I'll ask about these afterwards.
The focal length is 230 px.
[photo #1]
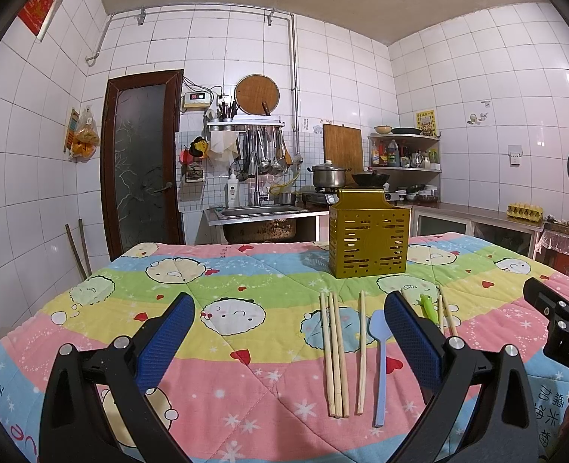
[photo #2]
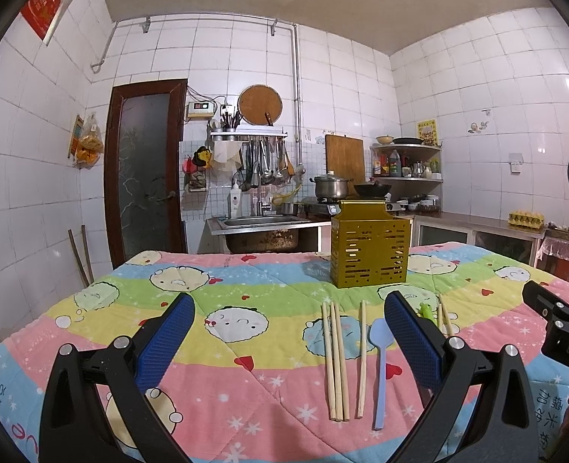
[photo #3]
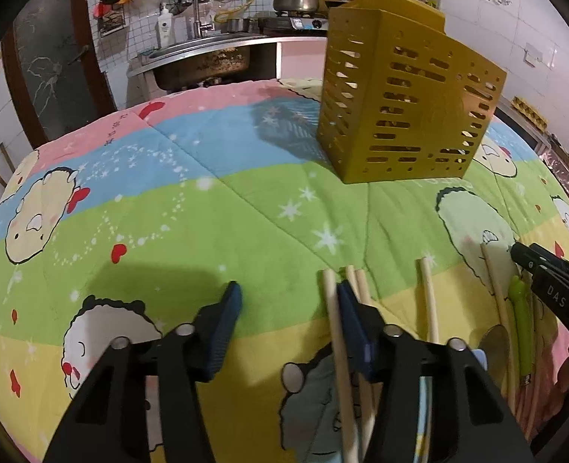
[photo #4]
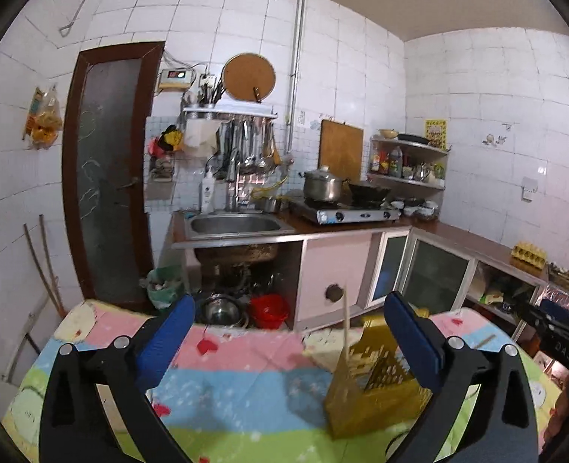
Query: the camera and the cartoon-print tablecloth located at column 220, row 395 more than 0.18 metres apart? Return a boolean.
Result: true
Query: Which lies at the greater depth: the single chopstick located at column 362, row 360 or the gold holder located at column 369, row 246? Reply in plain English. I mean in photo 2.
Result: The gold holder, I'd say.
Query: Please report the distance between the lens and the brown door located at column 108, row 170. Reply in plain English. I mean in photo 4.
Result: The depth is 1.10 metres.
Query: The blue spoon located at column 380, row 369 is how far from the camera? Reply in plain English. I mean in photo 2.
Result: Roughly 0.20 metres from the viewpoint.
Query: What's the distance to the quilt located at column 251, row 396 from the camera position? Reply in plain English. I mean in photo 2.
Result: About 0.18 metres from the camera.
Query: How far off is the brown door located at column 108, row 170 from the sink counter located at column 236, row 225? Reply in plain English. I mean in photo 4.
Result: ~0.92 metres
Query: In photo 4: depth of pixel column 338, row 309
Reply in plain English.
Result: About 1.51 metres.
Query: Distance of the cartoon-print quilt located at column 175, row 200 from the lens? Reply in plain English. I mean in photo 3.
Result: Roughly 0.15 metres.
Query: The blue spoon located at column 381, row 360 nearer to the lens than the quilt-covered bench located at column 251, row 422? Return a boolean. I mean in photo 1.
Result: false
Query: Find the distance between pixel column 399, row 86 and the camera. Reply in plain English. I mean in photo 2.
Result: The camera is 2.12 metres from pixel column 399, row 86.
